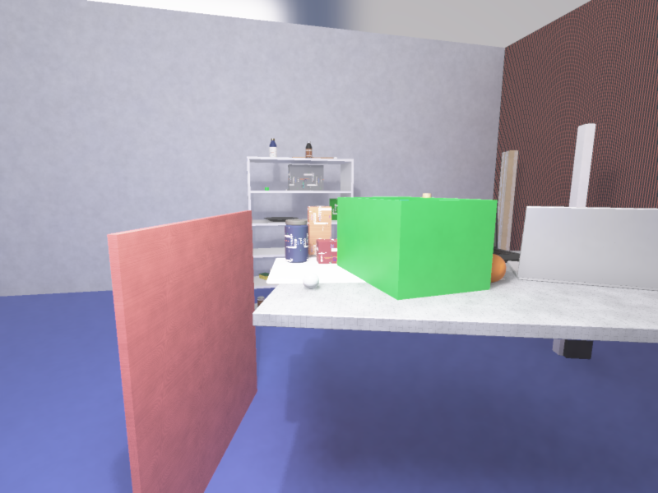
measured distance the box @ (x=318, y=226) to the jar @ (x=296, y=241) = 0.2 m
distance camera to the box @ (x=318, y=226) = 1.3 m
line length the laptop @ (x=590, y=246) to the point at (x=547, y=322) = 0.4 m
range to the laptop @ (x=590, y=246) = 0.9 m
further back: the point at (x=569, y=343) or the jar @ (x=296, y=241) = the point at (x=569, y=343)
